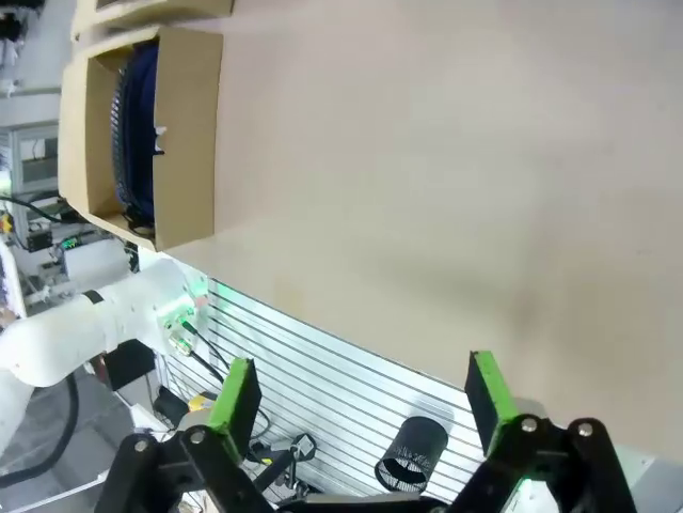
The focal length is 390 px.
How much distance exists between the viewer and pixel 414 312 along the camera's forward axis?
1.139ft

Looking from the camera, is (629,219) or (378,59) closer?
(629,219)

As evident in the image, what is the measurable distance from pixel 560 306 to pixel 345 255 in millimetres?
202

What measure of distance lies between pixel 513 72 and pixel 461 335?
0.226m

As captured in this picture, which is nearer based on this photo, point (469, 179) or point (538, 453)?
point (538, 453)

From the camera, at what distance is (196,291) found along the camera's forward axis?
70.2 cm

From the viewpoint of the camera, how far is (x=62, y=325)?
19.62 inches

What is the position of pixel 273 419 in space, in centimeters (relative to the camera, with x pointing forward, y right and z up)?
(71.7, -13.6, -31.0)

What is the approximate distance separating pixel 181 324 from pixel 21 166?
5.237 feet

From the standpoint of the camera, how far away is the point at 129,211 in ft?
1.312

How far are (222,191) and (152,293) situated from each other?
352 mm

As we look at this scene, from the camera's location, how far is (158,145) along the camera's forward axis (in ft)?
1.135

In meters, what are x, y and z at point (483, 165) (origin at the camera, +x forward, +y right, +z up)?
(0.281, 0.111, 0.077)

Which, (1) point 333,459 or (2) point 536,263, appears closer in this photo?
(2) point 536,263

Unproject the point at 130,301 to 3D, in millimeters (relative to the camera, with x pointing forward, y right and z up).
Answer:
(626, -385, -69)

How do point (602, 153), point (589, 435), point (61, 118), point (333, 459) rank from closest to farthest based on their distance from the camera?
point (589, 435), point (602, 153), point (61, 118), point (333, 459)

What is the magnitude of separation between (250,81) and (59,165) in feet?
1.475

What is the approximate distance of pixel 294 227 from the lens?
38.8cm

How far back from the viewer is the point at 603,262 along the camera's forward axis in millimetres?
252

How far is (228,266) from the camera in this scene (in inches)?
17.86

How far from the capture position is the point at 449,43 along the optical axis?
0.862ft

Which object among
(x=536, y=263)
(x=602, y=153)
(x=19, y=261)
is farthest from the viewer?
(x=19, y=261)

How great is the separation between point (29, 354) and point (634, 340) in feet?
2.435
